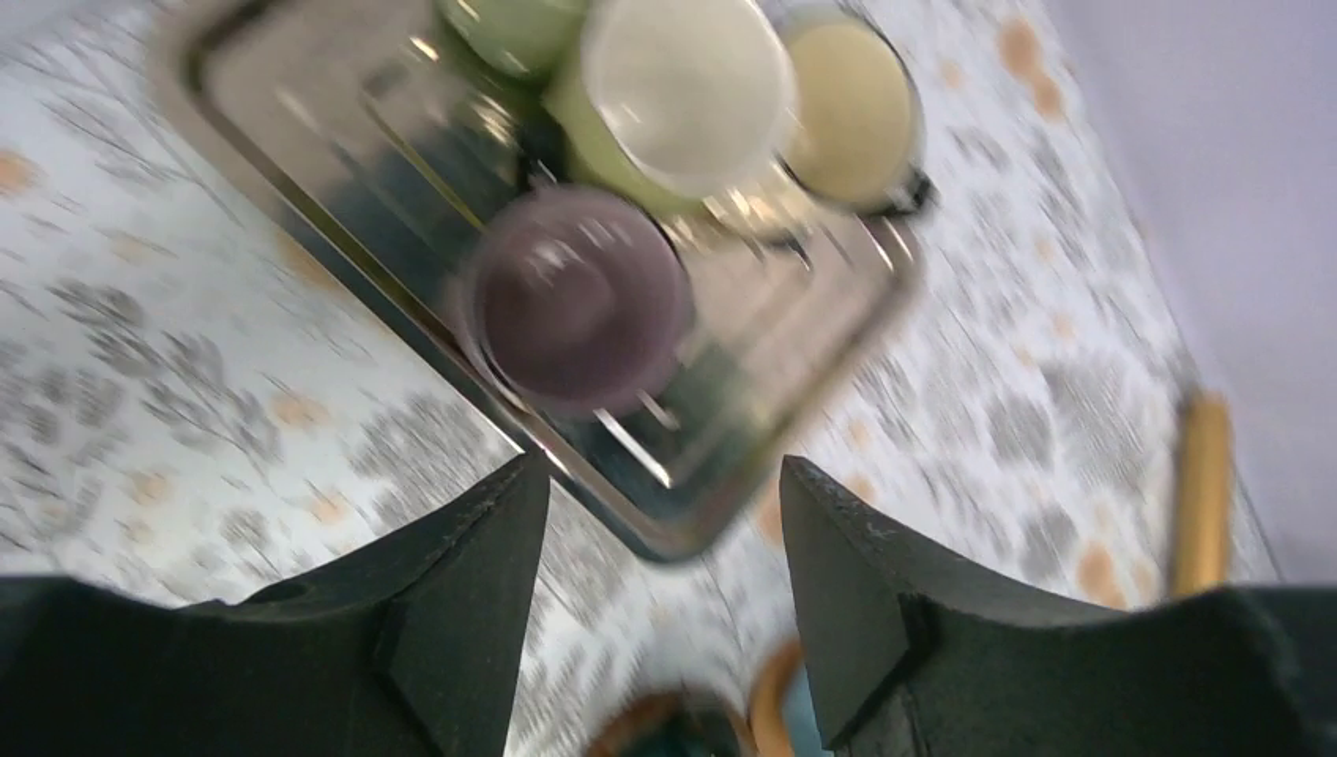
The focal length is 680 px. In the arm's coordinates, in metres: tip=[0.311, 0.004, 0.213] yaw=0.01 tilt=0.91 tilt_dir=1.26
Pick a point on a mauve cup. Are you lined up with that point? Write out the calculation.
Mauve cup: pixel (580, 300)
Spot straight below the gripper: (512, 412)
Error right in the image ≈ 0.014 m
Error up in the image ≈ 0.049 m
Image right, in the arm's axes = (cos(yaw), sin(yaw)) = (cos(0.01), sin(0.01)) = (1.000, 0.010)
Image up, in the arm's axes = (-sin(yaw), cos(yaw)) = (-0.010, 1.000)
Move = error right × image right + error up × image up = 0.014 × (1.000, 0.010) + 0.049 × (-0.010, 1.000) = (0.014, 0.049) m
Goal = tip + move = (0.311, 0.004) + (0.014, 0.049) = (0.325, 0.053) m
Length of the move = √(0.014² + 0.049²) = 0.051 m
Lined up (within 0.02 m)? 0.051 ≥ 0.02, so no
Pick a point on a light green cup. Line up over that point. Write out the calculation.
Light green cup: pixel (678, 87)
Spot straight below the gripper: (512, 412)
Error right in the image ≈ 0.042 m
Error up in the image ≈ 0.124 m
Image right, in the arm's axes = (cos(yaw), sin(yaw)) = (cos(0.01), sin(0.01)) = (1.000, 0.010)
Image up, in the arm's axes = (-sin(yaw), cos(yaw)) = (-0.010, 1.000)
Move = error right × image right + error up × image up = 0.042 × (1.000, 0.010) + 0.124 × (-0.010, 1.000) = (0.041, 0.124) m
Goal = tip + move = (0.311, 0.004) + (0.041, 0.124) = (0.352, 0.128) m
Length of the move = √(0.041² + 0.124²) = 0.131 m
Lined up already (within 0.02 m)? 0.131 ≥ 0.02, so no
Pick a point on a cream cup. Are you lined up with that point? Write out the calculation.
Cream cup: pixel (852, 103)
Spot straight below the gripper: (512, 412)
Error right in the image ≈ 0.138 m
Error up in the image ≈ 0.142 m
Image right, in the arm's axes = (cos(yaw), sin(yaw)) = (cos(0.01), sin(0.01)) = (1.000, 0.010)
Image up, in the arm's axes = (-sin(yaw), cos(yaw)) = (-0.010, 1.000)
Move = error right × image right + error up × image up = 0.138 × (1.000, 0.010) + 0.142 × (-0.010, 1.000) = (0.137, 0.143) m
Goal = tip + move = (0.311, 0.004) + (0.137, 0.143) = (0.448, 0.147) m
Length of the move = √(0.137² + 0.143²) = 0.198 m
Lined up (within 0.02 m)? 0.198 ≥ 0.02, so no
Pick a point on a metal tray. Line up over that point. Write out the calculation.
Metal tray: pixel (316, 111)
Spot straight below the gripper: (512, 412)
Error right in the image ≈ -0.087 m
Error up in the image ≈ 0.137 m
Image right, in the arm's axes = (cos(yaw), sin(yaw)) = (cos(0.01), sin(0.01)) = (1.000, 0.010)
Image up, in the arm's axes = (-sin(yaw), cos(yaw)) = (-0.010, 1.000)
Move = error right × image right + error up × image up = -0.087 × (1.000, 0.010) + 0.137 × (-0.010, 1.000) = (-0.088, 0.136) m
Goal = tip + move = (0.311, 0.004) + (-0.088, 0.136) = (0.223, 0.140) m
Length of the move = √((-0.088)² + 0.136²) = 0.162 m
Lined up already (within 0.02 m)? 0.162 ≥ 0.02, so no
